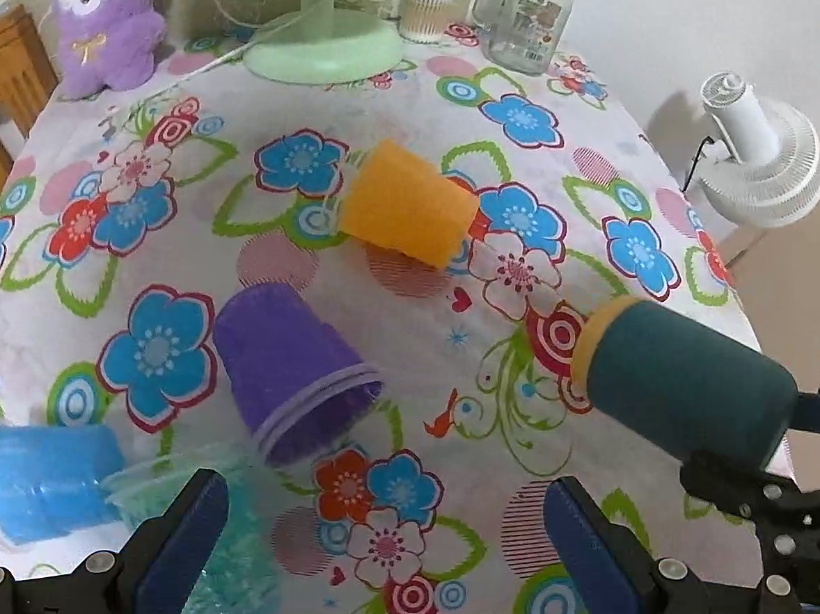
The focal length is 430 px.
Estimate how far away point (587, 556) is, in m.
0.085
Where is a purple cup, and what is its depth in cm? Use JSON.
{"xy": [303, 380], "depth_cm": 16.8}
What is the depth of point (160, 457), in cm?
21.5
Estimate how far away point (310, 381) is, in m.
0.167
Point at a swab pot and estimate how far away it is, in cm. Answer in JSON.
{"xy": [426, 11], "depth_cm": 36.3}
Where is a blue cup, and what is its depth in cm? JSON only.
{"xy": [45, 484], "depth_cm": 14.7}
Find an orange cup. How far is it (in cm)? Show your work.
Pixel: (407, 206)
Edge pixels: (352, 178), (465, 238)
Span in the image = √((465 - 352)² + (238 - 178)²) = 128 px
Actual span ≈ 7.2 cm
Depth = focal length · actual span / span in the image = 430 · 7.2 / 128 = 24.2 cm
